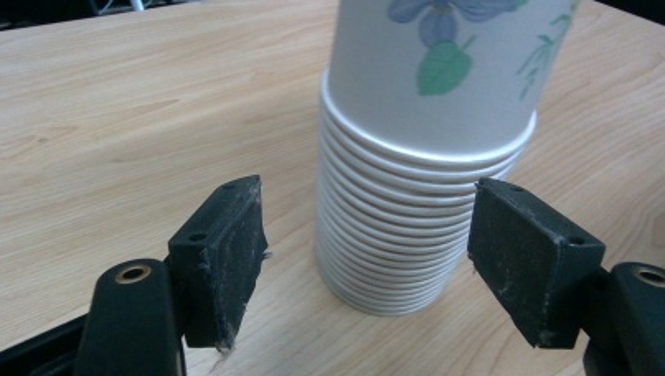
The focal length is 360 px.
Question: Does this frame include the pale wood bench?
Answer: yes

